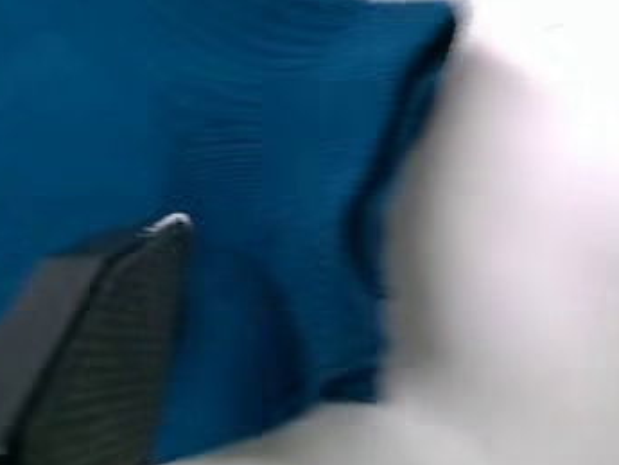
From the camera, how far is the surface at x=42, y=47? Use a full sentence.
The camera sees the surface at x=42, y=47 at a depth of 0.154 m.
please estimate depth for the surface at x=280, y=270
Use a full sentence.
The z-distance from the camera to the surface at x=280, y=270 is 0.119 m.
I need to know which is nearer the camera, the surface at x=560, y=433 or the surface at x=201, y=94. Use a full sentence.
When the surface at x=560, y=433 and the surface at x=201, y=94 are compared by distance to the camera, the closer is the surface at x=560, y=433.
